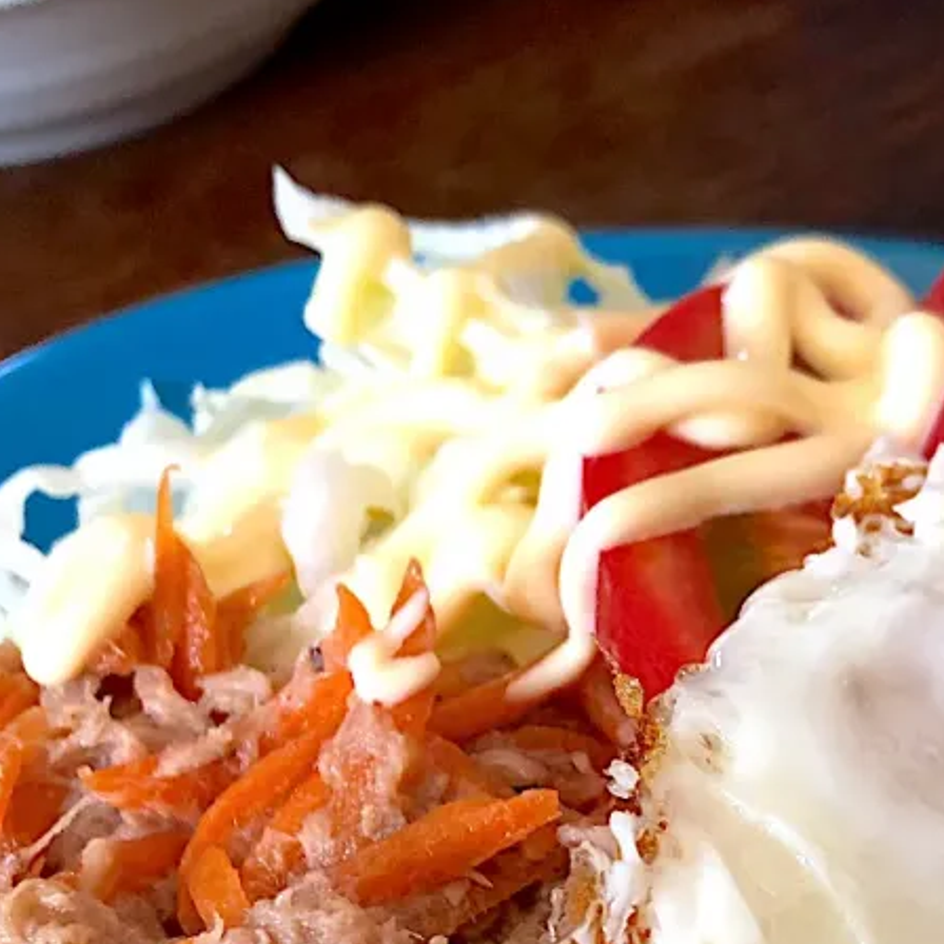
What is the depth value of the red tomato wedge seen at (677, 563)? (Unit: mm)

Maybe 244 millimetres.

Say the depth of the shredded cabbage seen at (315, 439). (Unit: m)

About 0.271 metres.

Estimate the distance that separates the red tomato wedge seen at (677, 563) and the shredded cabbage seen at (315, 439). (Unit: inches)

Around 1.7 inches, point to point.

